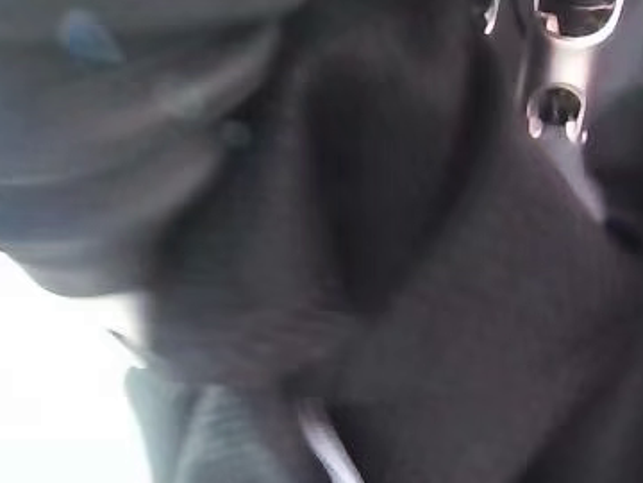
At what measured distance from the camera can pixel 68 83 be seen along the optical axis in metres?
0.061

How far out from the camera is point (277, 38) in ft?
0.234

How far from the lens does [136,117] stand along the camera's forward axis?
0.213 feet

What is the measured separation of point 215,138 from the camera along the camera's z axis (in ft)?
0.244

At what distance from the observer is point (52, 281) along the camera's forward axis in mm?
85

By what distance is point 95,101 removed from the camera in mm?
63

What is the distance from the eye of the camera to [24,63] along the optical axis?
59mm

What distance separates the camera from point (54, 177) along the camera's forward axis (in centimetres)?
7.3
